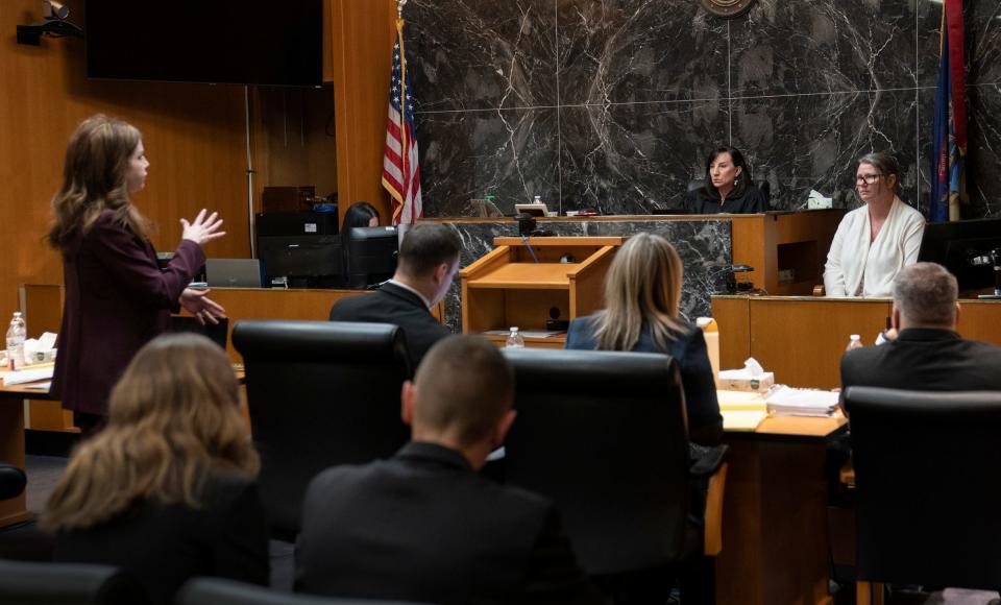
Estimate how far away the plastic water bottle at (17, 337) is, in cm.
514.8
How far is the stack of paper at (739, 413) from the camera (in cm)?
388.5
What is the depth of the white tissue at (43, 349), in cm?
528.9
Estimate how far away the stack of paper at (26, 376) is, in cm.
489.8
